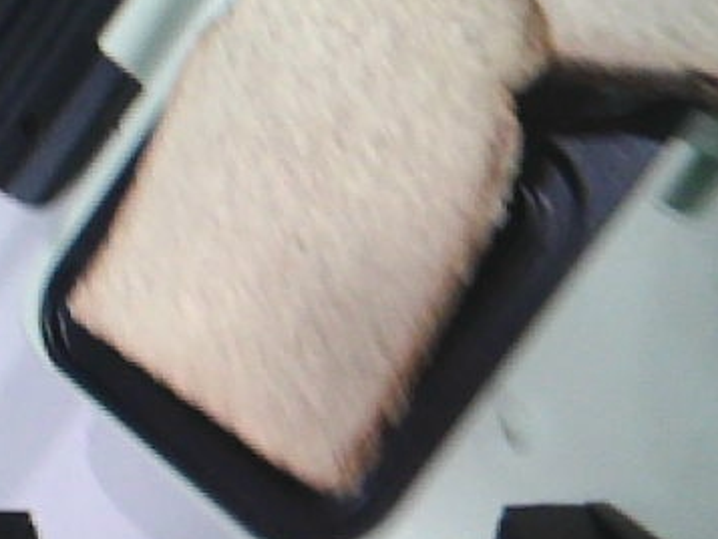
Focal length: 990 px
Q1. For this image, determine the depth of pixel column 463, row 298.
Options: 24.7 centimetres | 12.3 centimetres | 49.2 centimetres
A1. 24.7 centimetres

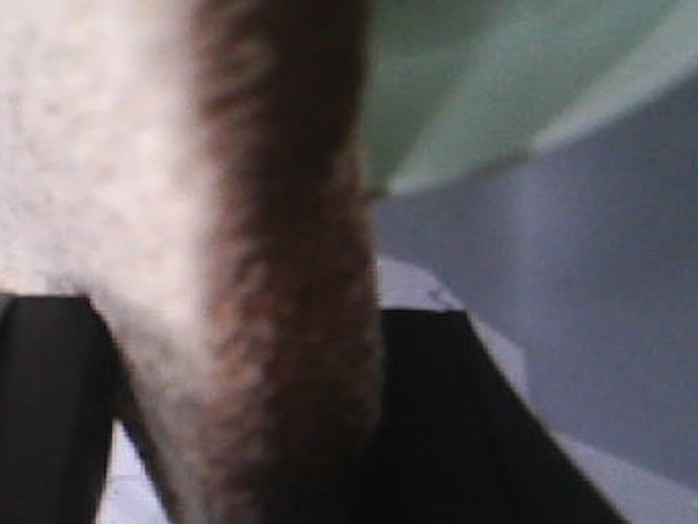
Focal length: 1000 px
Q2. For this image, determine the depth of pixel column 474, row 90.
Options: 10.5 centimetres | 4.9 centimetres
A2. 10.5 centimetres

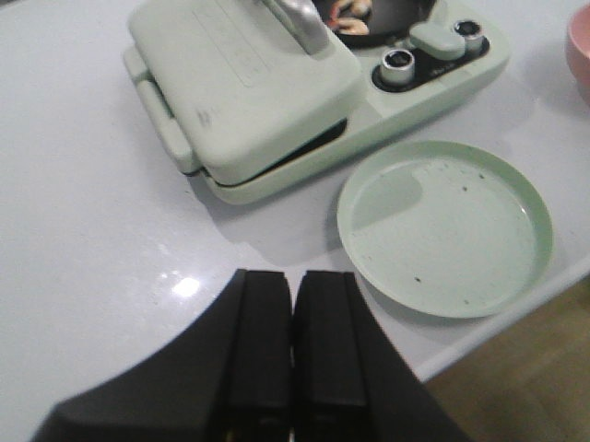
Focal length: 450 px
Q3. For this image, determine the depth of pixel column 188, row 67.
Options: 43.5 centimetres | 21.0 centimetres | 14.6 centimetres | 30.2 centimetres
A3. 43.5 centimetres

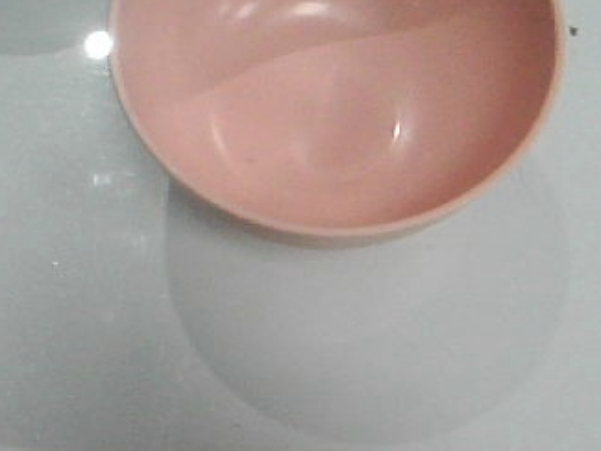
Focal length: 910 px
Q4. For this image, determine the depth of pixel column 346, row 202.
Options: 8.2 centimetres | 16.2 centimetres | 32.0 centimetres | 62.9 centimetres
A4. 32.0 centimetres

